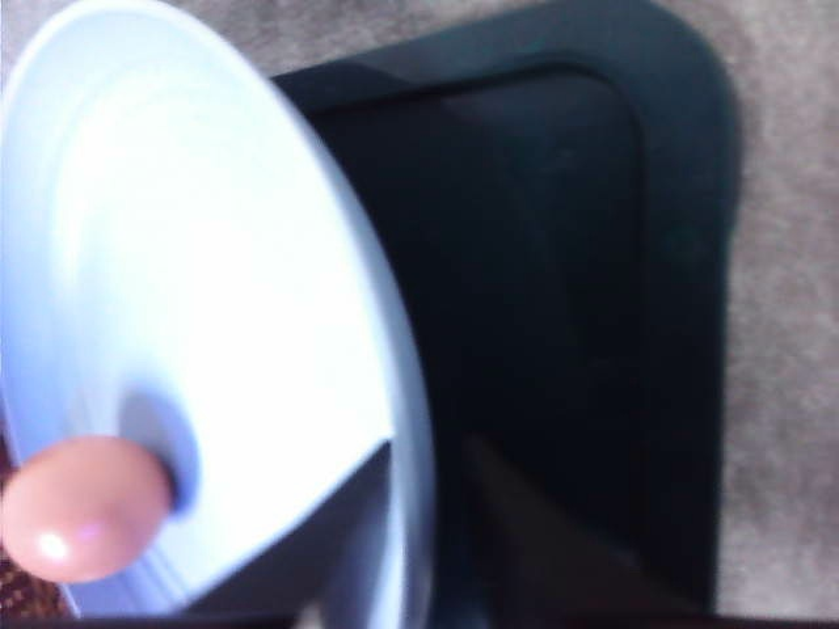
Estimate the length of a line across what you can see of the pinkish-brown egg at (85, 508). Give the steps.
Real size ≈ 4.0 cm
Opposite edges: (85, 437), (85, 581)
Apparent size = 581 - 437 = 144 px
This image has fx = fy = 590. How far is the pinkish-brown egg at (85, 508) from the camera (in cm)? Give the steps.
Depth = focal length · real size / apparent size = 590 · 4.0 / 144 = 16.4 cm
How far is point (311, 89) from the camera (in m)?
0.131
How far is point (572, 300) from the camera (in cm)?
10.6
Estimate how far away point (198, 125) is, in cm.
14.2
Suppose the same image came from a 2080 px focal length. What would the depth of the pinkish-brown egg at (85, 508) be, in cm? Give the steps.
Depth = focal length · real size / apparent size = 2080 · 4.0 / 144 = 57.8 cm
